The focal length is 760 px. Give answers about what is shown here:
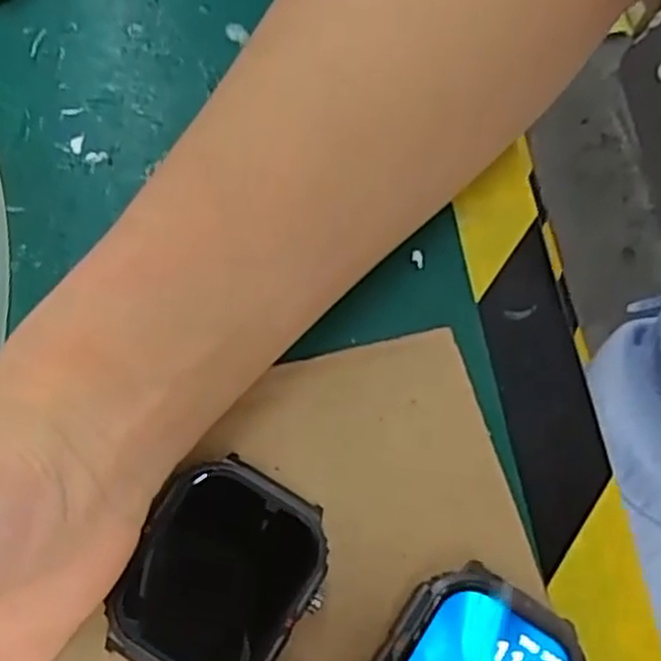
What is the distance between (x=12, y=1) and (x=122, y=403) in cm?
15.8

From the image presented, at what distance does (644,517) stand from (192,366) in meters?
0.212

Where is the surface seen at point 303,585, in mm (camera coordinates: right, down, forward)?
(-6, 59, 173)

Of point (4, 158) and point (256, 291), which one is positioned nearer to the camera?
point (256, 291)

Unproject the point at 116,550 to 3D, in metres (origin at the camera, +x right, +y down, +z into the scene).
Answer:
(-0.044, 0.046, 0.151)

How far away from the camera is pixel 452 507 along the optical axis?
0.646 feet

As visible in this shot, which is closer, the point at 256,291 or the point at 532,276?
the point at 256,291

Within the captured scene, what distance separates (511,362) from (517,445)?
2.3 centimetres

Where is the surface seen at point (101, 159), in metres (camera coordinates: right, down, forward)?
(-0.068, -0.050, 0.224)

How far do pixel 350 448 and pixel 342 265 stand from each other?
4.7cm

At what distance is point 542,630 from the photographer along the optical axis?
17.8cm

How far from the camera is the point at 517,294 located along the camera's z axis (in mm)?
227

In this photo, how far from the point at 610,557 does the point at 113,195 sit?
165mm

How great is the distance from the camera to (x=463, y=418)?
0.208 m

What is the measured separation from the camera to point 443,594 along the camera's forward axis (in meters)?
0.178

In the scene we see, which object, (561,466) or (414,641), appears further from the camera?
(561,466)

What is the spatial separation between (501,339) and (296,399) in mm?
60

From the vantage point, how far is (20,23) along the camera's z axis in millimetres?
237

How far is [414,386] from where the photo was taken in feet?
0.689

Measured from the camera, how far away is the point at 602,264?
114.9cm

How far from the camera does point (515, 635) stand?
17.7 centimetres
